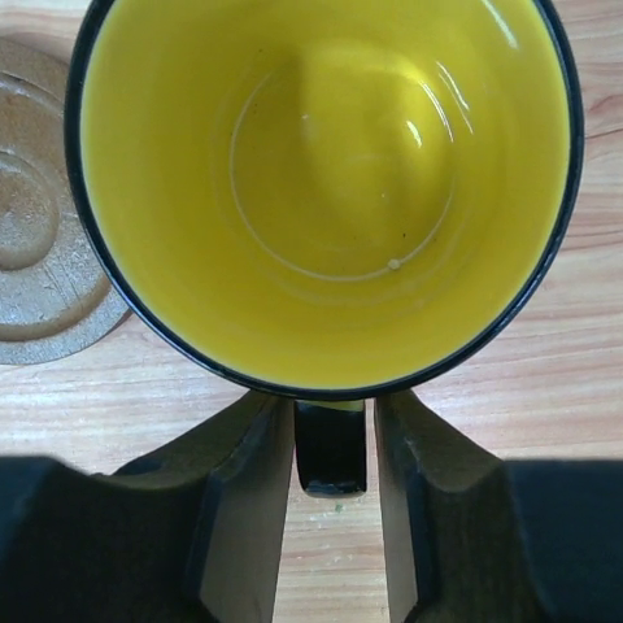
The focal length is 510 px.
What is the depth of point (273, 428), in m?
0.100
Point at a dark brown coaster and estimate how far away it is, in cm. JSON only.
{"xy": [30, 297], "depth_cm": 17.7}
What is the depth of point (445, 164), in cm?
14.4
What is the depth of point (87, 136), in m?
0.090
